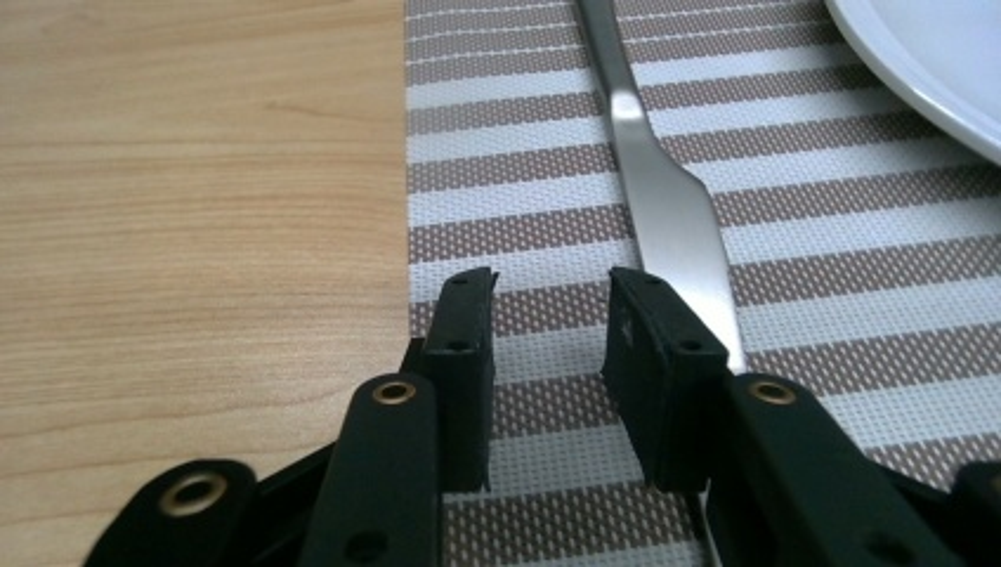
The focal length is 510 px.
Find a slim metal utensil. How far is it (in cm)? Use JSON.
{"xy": [676, 223], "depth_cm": 12.7}
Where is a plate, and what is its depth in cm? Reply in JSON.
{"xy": [926, 41], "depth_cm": 15.1}
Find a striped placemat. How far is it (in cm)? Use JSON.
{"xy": [855, 199], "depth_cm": 13.3}
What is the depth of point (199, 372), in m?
0.114
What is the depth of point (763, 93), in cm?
15.5
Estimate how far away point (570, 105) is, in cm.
15.5
